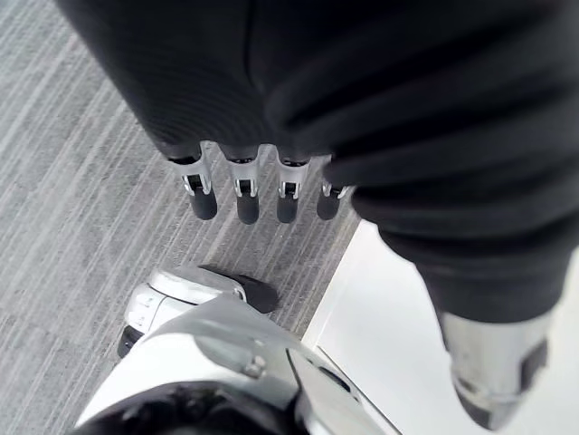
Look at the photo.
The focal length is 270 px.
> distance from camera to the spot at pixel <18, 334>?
roughly 0.510 m
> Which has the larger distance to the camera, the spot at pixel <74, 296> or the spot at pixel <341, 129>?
the spot at pixel <74, 296>
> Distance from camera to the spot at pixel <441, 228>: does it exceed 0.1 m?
no
